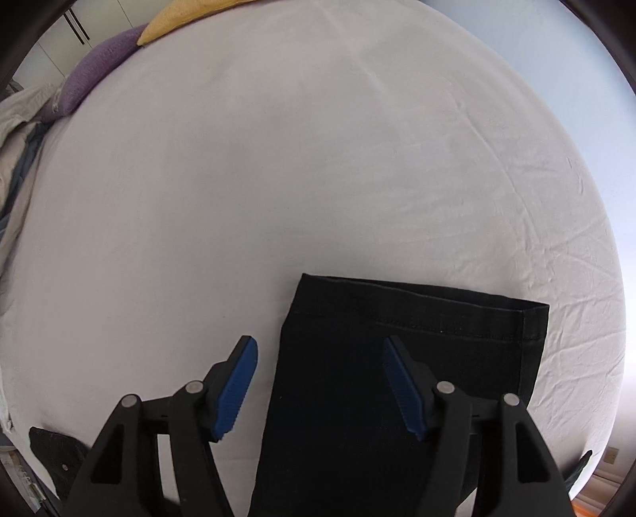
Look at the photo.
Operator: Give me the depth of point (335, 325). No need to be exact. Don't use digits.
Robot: sixteen centimetres
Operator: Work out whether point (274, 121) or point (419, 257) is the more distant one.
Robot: point (274, 121)
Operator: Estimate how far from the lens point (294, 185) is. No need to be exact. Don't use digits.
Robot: eighteen centimetres
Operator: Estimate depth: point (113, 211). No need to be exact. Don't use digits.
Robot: twenty centimetres
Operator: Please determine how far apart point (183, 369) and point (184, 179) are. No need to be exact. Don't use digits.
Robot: seventeen centimetres
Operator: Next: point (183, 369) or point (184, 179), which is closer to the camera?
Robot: point (183, 369)
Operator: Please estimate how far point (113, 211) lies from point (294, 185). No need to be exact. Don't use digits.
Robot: twenty-one centimetres
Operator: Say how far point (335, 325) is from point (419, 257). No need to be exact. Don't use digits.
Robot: eight centimetres
